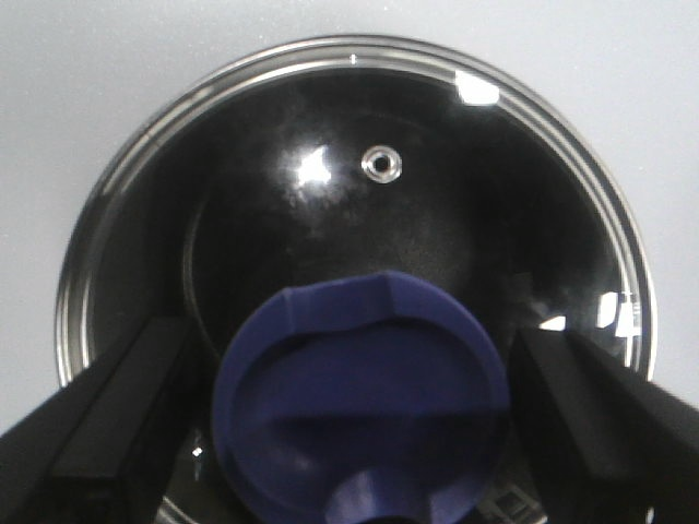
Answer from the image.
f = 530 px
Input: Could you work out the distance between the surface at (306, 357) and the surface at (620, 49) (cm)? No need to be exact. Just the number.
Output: 21
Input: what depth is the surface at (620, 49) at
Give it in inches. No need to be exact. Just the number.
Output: 9
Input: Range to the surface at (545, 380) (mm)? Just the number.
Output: 92
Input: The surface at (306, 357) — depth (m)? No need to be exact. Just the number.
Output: 0.11
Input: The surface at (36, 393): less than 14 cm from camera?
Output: no
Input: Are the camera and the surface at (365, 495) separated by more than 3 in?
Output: yes
